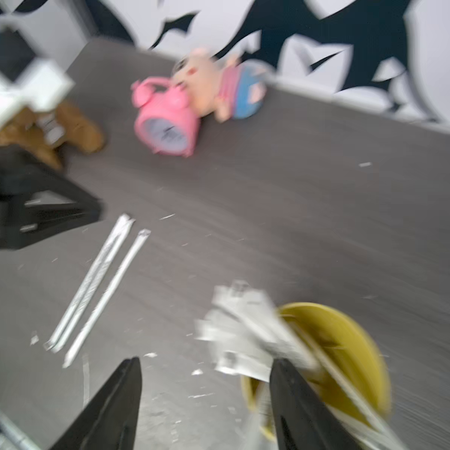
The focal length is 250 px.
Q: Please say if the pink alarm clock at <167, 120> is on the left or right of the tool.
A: For the pink alarm clock at <167, 120>, it's left.
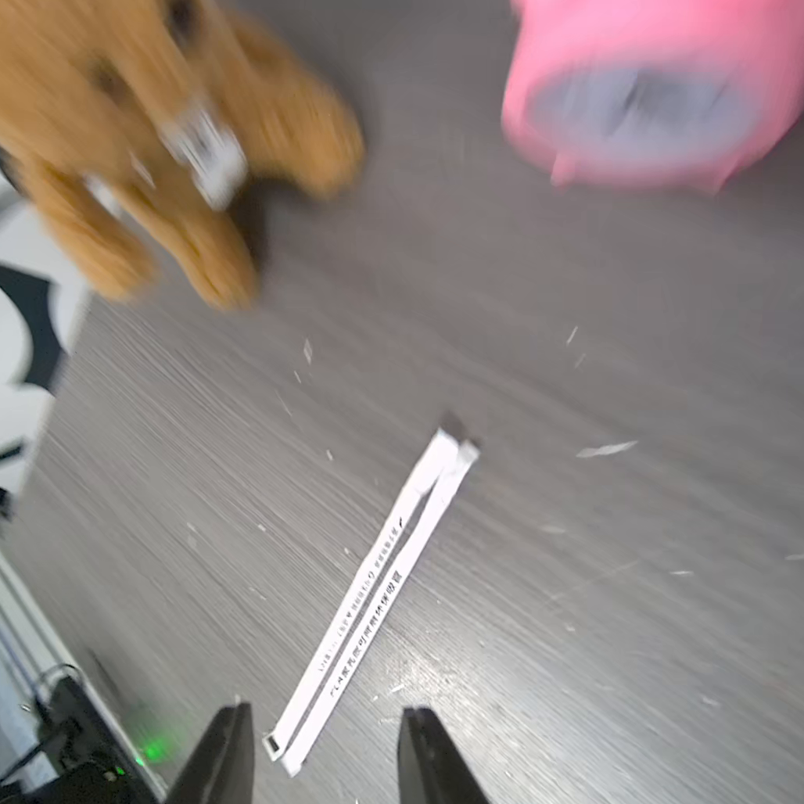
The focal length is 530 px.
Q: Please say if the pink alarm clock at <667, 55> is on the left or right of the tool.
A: For the pink alarm clock at <667, 55>, it's right.
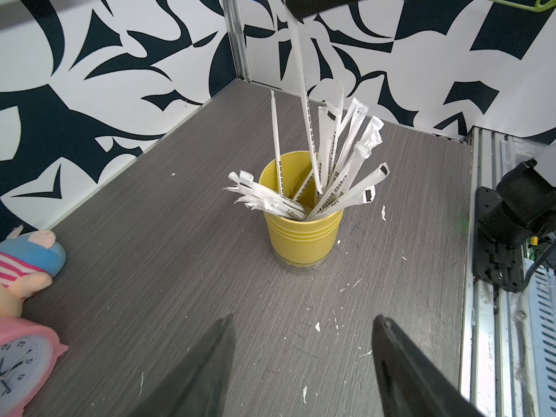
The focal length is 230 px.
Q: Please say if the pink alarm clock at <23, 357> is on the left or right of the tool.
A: For the pink alarm clock at <23, 357>, it's left.
